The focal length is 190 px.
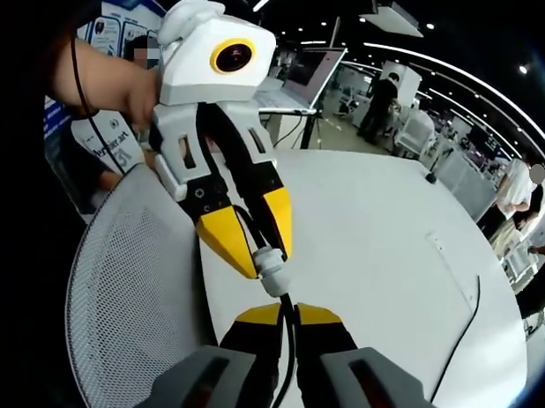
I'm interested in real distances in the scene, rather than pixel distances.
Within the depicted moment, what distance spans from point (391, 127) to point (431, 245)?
3.549 m

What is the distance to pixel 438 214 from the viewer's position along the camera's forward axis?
0.501 metres

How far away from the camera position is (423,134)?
6.288 ft

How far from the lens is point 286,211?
13.1 centimetres

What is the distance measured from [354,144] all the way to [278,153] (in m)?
2.882

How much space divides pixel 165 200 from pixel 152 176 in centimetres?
4.7

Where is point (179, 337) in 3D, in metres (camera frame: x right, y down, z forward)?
(-0.130, 0.176, 0.181)

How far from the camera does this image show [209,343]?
0.201m

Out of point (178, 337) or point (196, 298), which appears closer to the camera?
point (178, 337)

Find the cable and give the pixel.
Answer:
(290, 339)

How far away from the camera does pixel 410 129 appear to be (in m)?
2.051

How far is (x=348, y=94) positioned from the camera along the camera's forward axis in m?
3.669

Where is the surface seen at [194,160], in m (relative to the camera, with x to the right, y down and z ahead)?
(-0.049, -0.027, 0.108)

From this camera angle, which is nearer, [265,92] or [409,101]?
[265,92]

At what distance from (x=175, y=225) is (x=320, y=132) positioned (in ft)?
10.467

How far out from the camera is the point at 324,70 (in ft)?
1.530

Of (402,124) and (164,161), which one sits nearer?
(164,161)

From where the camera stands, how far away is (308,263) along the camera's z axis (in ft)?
1.022
